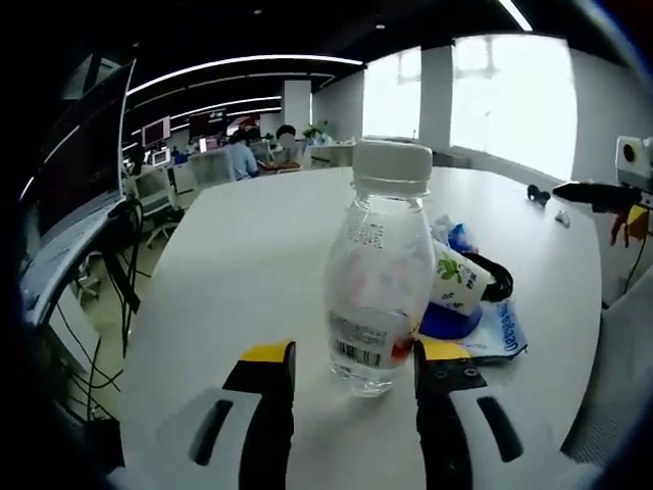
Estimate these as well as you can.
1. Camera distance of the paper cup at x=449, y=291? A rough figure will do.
19cm
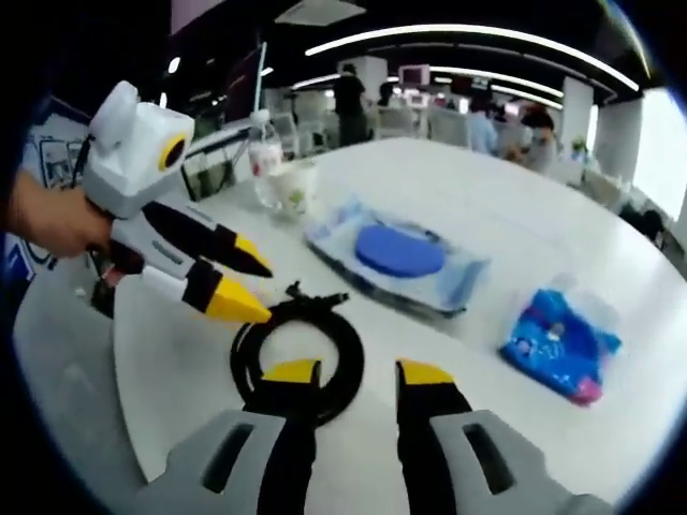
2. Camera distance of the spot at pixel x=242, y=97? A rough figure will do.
48cm
